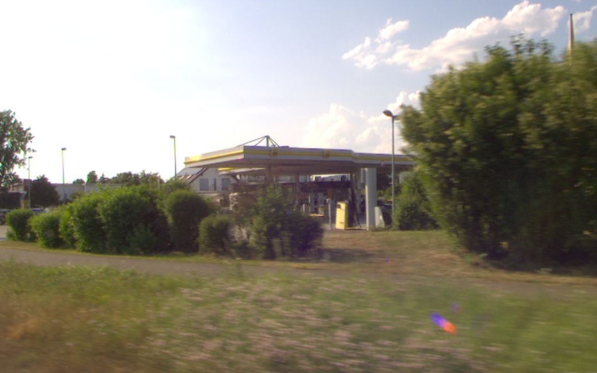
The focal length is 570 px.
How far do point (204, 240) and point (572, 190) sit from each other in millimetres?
8688

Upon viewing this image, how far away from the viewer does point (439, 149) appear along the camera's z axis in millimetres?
10444

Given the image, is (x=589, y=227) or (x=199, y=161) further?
(x=199, y=161)

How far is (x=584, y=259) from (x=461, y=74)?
4033 millimetres

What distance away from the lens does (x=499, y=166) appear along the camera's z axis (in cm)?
1007

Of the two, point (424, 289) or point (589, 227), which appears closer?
point (424, 289)

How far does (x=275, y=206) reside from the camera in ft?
45.3

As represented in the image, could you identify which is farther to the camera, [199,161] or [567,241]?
[199,161]

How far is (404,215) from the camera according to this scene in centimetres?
2259

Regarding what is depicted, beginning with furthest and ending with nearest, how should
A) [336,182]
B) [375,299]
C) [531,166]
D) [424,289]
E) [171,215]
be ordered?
[336,182] > [171,215] > [531,166] > [424,289] > [375,299]

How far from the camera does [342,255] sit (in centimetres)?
1343

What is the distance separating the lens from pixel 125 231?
1640 centimetres

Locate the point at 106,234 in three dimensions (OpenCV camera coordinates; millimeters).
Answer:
(-5756, 1381, 17047)

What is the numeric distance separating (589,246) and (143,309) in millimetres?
7403

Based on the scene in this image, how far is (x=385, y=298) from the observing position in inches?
225

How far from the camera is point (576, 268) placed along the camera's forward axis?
10171mm

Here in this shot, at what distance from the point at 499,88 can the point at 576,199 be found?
2.61 metres

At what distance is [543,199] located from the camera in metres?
9.82

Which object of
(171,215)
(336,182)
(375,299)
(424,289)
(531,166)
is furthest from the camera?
(336,182)

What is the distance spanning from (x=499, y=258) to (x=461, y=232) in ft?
2.92

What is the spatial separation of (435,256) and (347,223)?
1478cm

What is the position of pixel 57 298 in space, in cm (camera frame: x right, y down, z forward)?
(-321, 145, 757)

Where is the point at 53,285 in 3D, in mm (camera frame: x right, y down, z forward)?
(-3914, 1527, 9087)
